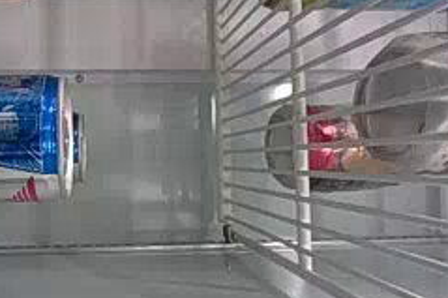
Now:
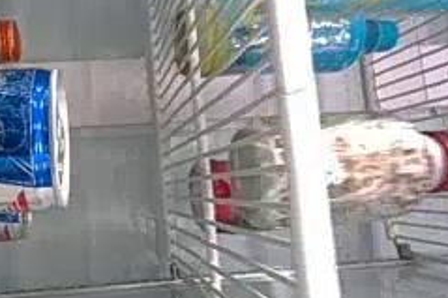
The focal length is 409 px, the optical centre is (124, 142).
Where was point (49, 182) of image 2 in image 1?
moved
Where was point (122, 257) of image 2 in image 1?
[169, 216]
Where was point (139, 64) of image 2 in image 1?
[200, 3]
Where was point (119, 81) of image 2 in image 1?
[175, 21]
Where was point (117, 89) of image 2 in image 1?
[172, 29]
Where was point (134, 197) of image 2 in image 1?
[185, 152]
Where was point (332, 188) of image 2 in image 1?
out of view
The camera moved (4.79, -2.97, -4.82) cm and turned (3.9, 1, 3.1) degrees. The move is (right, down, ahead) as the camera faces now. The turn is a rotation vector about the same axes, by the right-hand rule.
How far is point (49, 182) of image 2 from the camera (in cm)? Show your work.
Same point in image 1: it moved, so can't triangulate
Depth ~ 14.1 cm
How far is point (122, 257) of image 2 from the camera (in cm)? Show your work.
Same point in image 1: (169, 216)
Lens distortion: small
Corrected for the turn = (169, 216) rotated by (-3.9, -1, -3.1) degrees = (167, 243)
Disparity in x = 167 - 122 = 45 px
Pixels from centre = 167 - 124 = 43 px
Depth = (focal length * move right - pixels from centre * move ahead) / disparity = (409 * 4.79 - 43 * (-4.82)) / 45 = (1959.11 - (-207.26)) / 45 = 2166.37 / 45 = 48.1 cm
